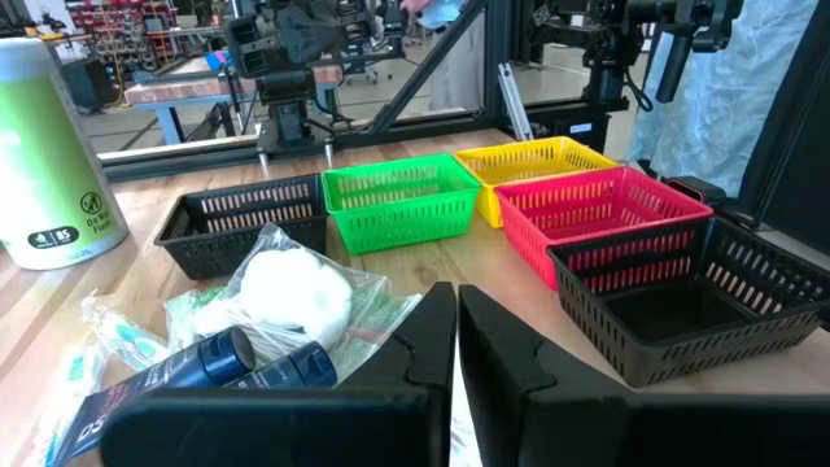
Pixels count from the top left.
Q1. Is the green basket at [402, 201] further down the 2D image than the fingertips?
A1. no

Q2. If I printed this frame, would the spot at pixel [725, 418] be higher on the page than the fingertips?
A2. no

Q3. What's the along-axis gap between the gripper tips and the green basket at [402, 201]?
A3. 29.2 centimetres

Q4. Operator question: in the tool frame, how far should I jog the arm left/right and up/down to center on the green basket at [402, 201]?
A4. 2.6 centimetres to the left; 5.0 centimetres down

